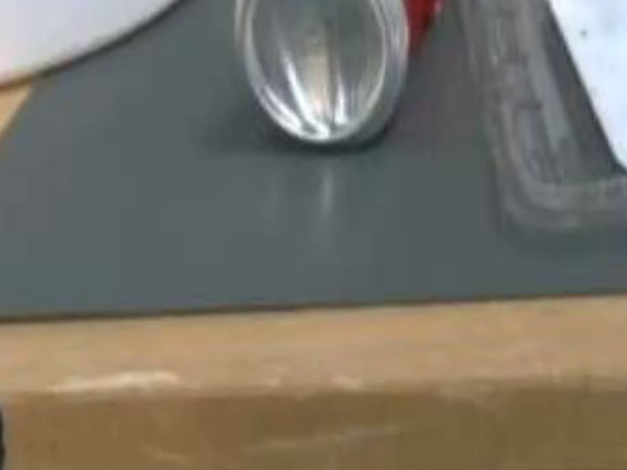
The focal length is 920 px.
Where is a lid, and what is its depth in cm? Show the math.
Pixel: (317, 13)
Edges: (237, 29), (408, 29)
Apparent size = 408 - 237 = 171 px
Actual size: about 5.4 cm
Distance = focal length * actual size / apparent size = 920 * 5.4 / 171 = 29.1 cm
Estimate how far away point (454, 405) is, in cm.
21.5
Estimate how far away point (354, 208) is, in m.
0.270
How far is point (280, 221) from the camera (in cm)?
27.1
